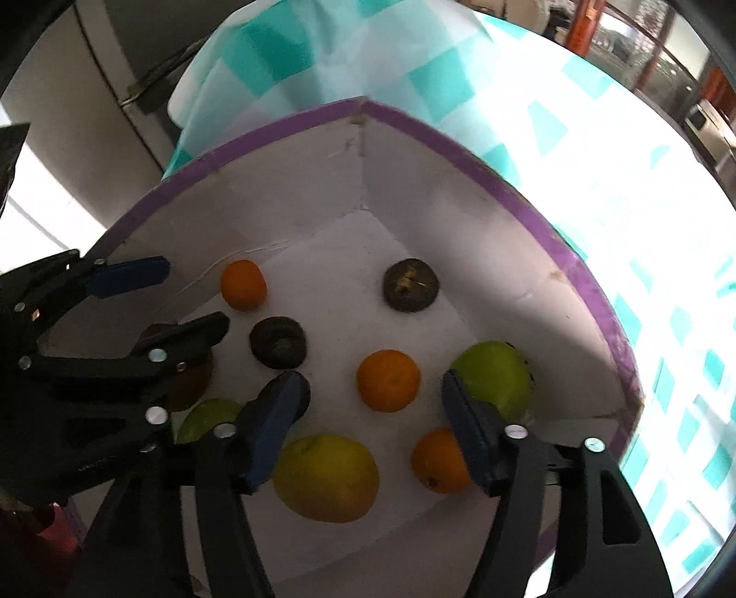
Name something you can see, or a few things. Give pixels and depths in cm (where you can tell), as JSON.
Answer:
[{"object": "orange", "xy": [389, 380], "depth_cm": 16.6}, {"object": "checkered table", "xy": [598, 152]}, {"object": "yellow-green apple", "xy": [328, 479], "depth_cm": 12.9}]

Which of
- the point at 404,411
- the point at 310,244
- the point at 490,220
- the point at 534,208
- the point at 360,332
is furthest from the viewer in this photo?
the point at 310,244

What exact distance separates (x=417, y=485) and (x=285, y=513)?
3.96 inches

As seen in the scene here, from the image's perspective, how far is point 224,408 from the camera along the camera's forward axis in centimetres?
15.0

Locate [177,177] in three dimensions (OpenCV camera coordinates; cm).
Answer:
(-11.4, -7.6, 12.7)

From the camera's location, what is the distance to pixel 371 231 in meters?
0.238

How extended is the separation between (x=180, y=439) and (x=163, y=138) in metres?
0.419

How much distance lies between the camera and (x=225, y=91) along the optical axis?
121mm

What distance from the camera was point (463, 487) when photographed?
0.139 m

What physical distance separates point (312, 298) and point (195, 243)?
10.0 cm

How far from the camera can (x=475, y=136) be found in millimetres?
218

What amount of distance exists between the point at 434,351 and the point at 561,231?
0.205 metres

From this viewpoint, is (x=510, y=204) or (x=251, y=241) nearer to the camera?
(x=510, y=204)

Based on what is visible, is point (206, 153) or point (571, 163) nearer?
point (206, 153)

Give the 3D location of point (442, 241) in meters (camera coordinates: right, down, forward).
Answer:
(0.050, -0.044, 0.187)

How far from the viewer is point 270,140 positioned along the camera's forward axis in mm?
143

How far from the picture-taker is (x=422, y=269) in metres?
0.201

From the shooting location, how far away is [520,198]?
0.117m
